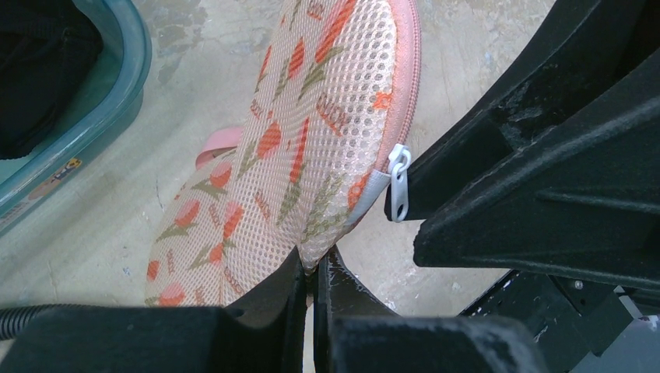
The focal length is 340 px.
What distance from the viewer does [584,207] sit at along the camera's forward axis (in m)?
0.088

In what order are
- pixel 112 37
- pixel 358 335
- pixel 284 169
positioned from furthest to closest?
pixel 112 37
pixel 284 169
pixel 358 335

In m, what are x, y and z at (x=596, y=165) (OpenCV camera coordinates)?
(0.063, -0.006, 0.080)

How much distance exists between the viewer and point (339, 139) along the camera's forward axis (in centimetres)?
10.5

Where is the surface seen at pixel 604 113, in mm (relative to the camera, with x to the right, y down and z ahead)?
(65, -18, 79)

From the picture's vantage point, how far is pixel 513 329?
1.37 inches

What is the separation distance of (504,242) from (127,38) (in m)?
0.282

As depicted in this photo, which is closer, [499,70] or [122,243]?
[122,243]

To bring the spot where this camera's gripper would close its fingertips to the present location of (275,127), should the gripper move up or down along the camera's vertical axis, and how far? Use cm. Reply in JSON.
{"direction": "up", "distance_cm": 5.4}

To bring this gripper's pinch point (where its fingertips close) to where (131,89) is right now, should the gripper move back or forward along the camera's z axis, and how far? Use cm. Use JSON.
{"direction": "forward", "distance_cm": 9.3}

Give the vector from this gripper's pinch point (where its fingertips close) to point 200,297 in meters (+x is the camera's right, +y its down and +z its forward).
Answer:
(-0.060, 0.029, 0.019)

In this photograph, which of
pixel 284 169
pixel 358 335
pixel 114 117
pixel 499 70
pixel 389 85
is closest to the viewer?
pixel 358 335

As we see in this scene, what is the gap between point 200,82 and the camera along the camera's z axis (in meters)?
0.333

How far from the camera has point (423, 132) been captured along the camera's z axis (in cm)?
36.7

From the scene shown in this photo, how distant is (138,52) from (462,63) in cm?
33.0

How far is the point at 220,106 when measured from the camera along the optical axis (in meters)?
0.333

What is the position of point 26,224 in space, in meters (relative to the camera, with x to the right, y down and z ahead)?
(-0.271, 0.030, 0.290)

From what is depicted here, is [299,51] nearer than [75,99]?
Yes

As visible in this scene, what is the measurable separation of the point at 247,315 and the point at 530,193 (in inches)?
2.94

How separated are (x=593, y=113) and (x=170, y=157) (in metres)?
0.325

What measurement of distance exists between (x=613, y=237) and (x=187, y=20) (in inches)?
15.15

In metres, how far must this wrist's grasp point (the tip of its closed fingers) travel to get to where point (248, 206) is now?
0.037

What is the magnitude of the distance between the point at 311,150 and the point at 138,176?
10.33 inches

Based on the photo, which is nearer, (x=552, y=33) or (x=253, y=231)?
(x=552, y=33)

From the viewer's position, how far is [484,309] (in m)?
0.347

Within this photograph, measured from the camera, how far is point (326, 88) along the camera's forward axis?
0.114 meters

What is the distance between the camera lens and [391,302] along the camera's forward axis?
0.336 m
